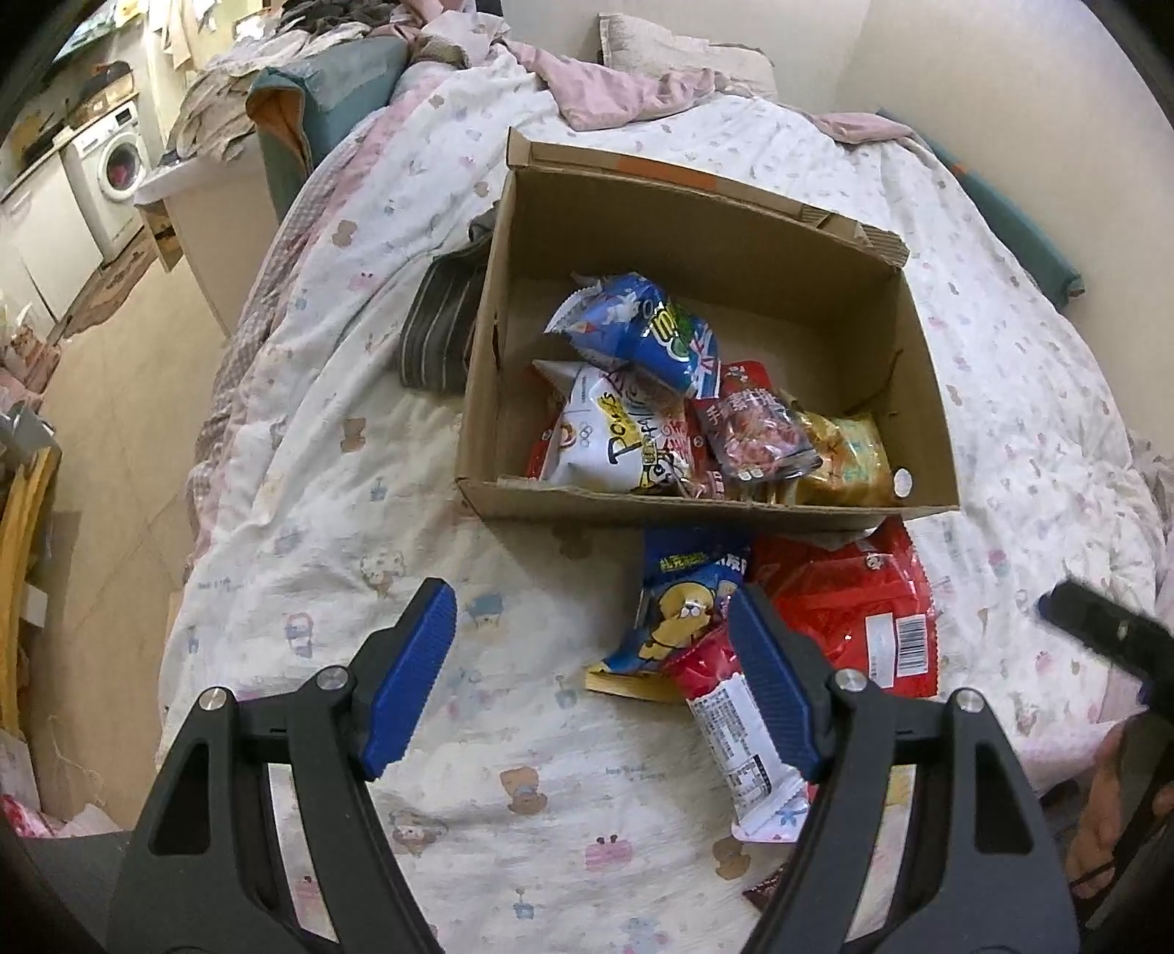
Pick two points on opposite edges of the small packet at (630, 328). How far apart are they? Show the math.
Actual span: about 9.7 cm
Endpoints: (576, 292), (716, 386)
Span in pixels = sqrt((716 - 576)^2 + (386 - 292)^2) = 169 px
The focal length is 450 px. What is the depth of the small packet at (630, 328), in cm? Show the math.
Depth = focal length * actual span / span in pixels = 450 * 9.7 / 169 = 25.8 cm
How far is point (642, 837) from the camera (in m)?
0.167
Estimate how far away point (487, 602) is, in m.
0.223
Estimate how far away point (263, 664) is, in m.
0.184
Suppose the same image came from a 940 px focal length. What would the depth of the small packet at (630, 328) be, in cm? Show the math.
Depth = focal length * actual span / span in pixels = 940 * 9.7 / 169 = 54.0 cm
